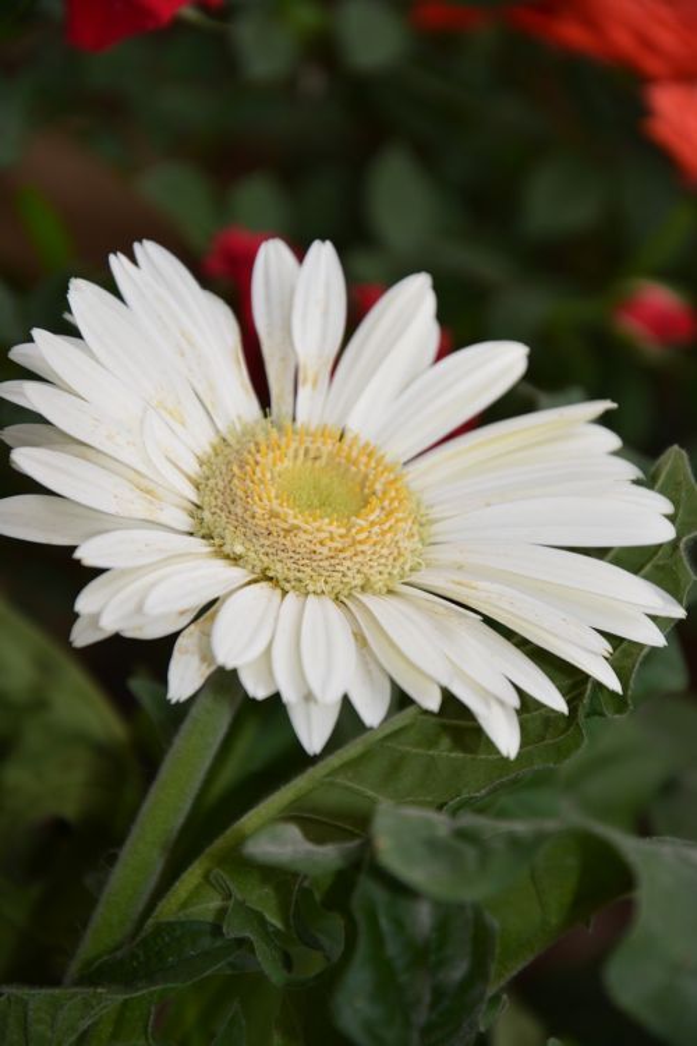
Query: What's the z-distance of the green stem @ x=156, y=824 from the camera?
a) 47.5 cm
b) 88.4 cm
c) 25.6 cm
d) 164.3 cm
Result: c
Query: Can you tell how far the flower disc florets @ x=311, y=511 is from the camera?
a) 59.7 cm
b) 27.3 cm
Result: b
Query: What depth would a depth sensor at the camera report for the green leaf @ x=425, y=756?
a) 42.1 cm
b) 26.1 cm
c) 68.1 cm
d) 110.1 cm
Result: b
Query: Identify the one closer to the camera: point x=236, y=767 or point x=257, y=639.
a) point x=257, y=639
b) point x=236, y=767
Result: a
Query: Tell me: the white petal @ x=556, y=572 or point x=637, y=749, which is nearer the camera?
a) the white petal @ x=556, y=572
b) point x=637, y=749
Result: a
